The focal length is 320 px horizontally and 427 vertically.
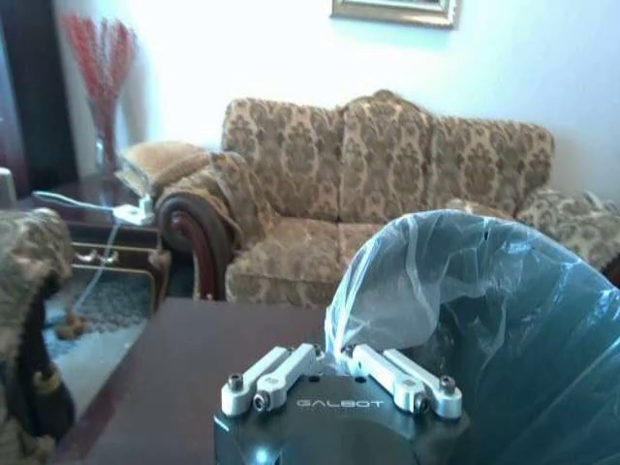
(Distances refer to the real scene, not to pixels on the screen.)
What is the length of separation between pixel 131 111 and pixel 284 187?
1.192 meters

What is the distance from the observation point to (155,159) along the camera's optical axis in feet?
5.774

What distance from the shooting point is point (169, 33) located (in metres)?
2.044

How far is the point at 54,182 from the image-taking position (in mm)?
2054

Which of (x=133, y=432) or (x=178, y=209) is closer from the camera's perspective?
(x=133, y=432)

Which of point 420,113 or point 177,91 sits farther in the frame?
point 177,91

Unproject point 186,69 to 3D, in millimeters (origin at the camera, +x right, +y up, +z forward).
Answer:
(-839, 825, 2093)

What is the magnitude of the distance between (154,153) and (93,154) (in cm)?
81.3

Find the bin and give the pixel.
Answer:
(504, 321)

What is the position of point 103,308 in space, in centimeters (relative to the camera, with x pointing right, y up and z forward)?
(-124.7, -33.0, 186.7)

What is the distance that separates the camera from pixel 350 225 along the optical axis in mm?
1859

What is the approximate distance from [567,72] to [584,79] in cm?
12.2

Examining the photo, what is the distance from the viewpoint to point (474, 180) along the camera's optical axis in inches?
73.35

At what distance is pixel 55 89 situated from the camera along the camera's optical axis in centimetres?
204.4

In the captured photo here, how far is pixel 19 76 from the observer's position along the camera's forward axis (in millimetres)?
1790

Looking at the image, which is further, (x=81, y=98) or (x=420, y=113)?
(x=81, y=98)

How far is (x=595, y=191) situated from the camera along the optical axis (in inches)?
85.51

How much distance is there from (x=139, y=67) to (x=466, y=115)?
220.0 cm
